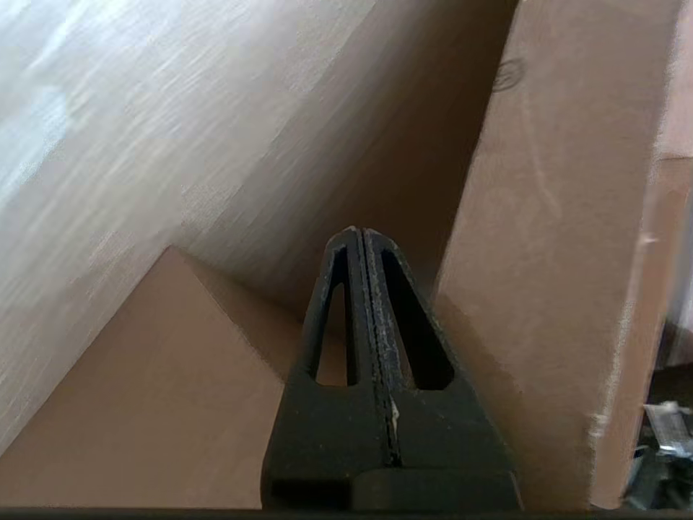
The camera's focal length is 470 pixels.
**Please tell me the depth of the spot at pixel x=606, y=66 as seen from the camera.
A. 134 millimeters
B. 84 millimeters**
A

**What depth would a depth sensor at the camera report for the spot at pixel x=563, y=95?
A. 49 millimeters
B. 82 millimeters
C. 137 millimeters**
C

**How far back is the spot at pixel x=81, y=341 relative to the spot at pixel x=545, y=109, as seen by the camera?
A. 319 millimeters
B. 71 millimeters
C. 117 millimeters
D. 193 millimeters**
B

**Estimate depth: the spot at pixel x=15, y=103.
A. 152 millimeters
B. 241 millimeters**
A

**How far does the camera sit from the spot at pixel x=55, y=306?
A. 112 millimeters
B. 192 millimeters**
B

